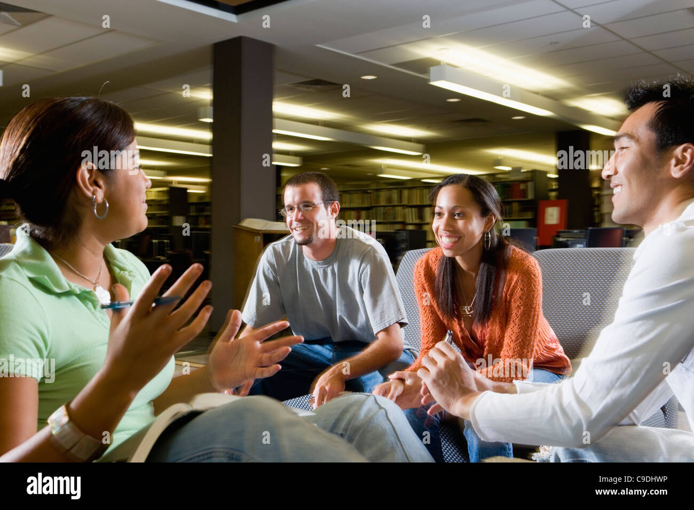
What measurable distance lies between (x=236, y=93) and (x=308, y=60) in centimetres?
75

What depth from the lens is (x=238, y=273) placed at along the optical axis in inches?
170

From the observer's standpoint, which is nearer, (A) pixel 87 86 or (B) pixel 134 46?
(B) pixel 134 46

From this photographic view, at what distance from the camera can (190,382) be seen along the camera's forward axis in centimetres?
97

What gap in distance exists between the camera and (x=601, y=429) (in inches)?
29.0

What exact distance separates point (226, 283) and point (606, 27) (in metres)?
3.08

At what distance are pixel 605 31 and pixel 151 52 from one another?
322 cm

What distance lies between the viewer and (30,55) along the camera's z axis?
4.68 metres

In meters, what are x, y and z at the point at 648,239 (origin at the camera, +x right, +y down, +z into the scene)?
(0.36, -0.02, 0.75)

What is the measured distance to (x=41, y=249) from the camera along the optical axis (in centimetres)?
81

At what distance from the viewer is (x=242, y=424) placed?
0.62m

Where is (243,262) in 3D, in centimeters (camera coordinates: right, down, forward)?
(-72, 5, 429)

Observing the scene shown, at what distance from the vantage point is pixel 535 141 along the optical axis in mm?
8539

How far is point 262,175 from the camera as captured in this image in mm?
4434

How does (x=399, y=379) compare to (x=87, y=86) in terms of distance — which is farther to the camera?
(x=87, y=86)

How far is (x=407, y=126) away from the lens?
25.5 feet

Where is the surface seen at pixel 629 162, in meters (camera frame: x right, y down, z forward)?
(0.40, -0.13, 0.87)

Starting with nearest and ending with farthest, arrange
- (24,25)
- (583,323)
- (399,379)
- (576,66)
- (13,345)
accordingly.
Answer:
(13,345) → (399,379) → (583,323) → (24,25) → (576,66)

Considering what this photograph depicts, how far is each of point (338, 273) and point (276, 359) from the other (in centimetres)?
73

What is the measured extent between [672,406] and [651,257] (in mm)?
659

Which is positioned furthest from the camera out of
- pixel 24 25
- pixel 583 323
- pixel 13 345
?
pixel 24 25

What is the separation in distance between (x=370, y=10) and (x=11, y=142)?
3.24 meters
